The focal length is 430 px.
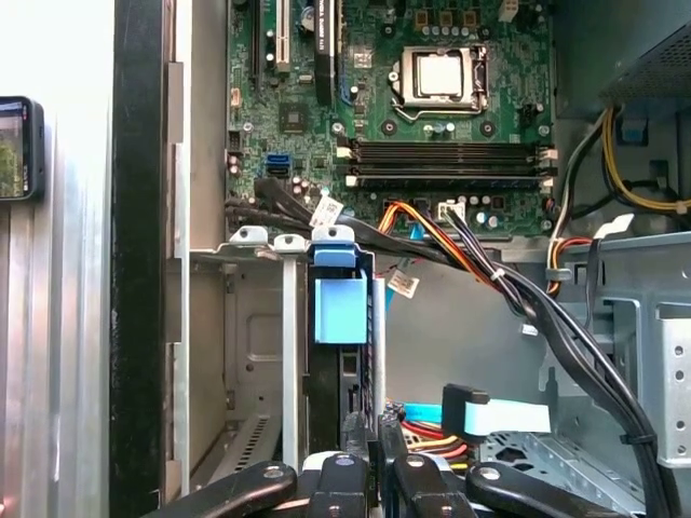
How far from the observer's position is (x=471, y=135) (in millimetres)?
320

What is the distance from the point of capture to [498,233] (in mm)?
321

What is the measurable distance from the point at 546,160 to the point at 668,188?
11.2 centimetres

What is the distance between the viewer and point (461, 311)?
33.6cm

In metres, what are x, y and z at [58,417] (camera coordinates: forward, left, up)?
(0.321, 0.218, -0.117)

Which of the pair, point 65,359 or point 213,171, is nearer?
point 213,171

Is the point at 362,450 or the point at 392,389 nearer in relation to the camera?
the point at 362,450

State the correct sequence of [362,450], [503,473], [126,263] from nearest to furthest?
[503,473] < [362,450] < [126,263]

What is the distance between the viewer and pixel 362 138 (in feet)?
1.04

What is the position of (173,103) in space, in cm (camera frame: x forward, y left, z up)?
(16.1, 6.6, 6.1)

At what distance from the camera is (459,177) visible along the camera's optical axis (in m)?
0.29

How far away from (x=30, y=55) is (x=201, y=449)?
12.69 inches

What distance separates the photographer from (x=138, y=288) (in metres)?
0.15

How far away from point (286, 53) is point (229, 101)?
54 millimetres

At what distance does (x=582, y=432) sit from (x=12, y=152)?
455 millimetres

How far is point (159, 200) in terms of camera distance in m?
0.15

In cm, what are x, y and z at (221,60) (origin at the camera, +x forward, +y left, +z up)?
(30.4, 8.9, 14.6)

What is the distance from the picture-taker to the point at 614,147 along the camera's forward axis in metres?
0.34

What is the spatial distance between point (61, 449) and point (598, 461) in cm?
38.2

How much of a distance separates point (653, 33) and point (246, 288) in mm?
299

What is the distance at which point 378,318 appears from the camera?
185 mm

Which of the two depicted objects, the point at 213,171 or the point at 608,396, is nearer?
the point at 608,396

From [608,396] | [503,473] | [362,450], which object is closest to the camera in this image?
[503,473]
